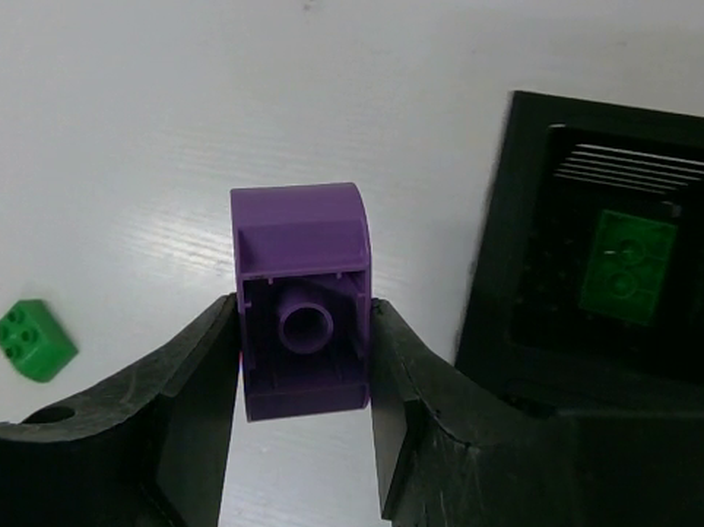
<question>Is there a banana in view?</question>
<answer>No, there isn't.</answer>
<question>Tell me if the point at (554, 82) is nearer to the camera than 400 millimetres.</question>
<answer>yes</answer>
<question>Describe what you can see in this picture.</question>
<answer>A dark gripper holds a purple plastic block above a pale surface, with a small green block to the left and a black bin holding another green block to the right.</answer>
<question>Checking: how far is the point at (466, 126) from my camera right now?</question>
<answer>326 millimetres</answer>
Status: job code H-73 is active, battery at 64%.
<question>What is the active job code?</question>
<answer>The active job code is H-73.</answer>
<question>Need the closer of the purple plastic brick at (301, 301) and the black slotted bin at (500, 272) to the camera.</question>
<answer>the purple plastic brick</answer>
